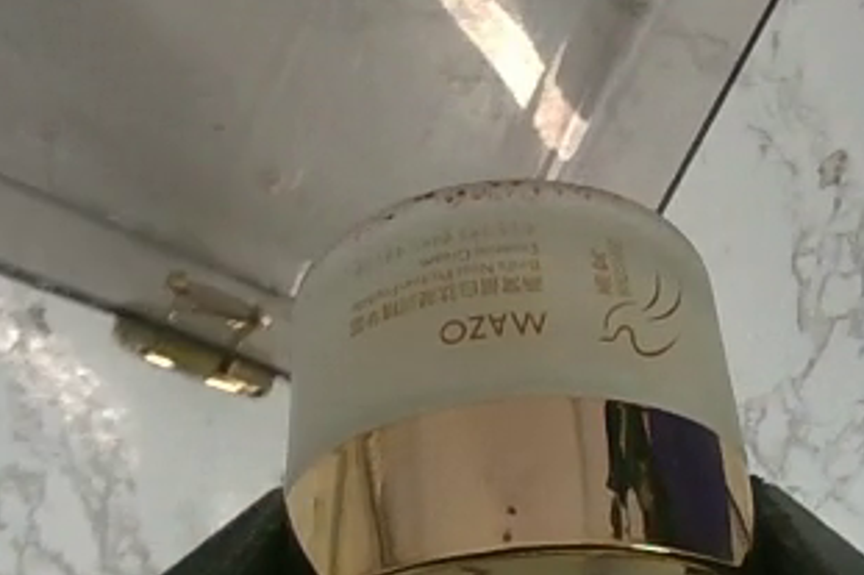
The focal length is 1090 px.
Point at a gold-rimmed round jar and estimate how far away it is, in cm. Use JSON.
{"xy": [520, 501], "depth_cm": 9.9}
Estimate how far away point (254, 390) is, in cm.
25.7
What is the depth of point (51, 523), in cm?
29.7
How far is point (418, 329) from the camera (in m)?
0.111
